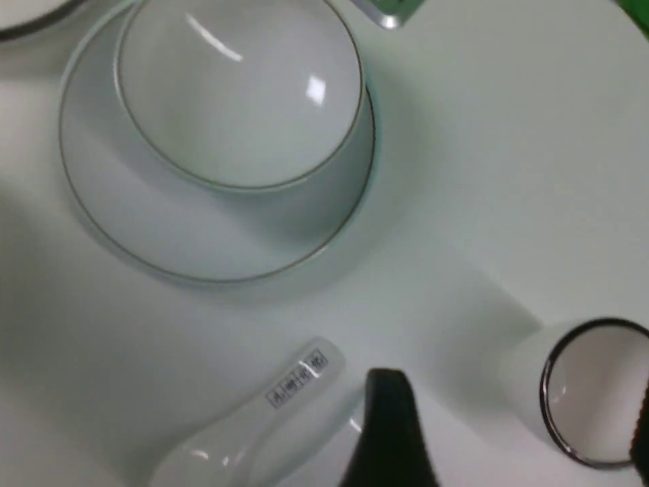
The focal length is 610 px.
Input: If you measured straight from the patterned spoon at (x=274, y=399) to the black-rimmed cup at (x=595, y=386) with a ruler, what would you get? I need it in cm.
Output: approx 18.4 centimetres
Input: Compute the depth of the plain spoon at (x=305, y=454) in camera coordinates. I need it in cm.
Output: Looks like 35.9 centimetres.
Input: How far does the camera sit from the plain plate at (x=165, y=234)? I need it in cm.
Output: 34.8 centimetres or so.
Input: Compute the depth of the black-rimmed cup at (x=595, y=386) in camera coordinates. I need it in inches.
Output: 14.0 inches or so.
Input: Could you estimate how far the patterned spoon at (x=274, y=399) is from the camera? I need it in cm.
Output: Roughly 35.0 centimetres from the viewpoint.
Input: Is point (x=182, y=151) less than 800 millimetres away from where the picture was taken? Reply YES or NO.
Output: YES.
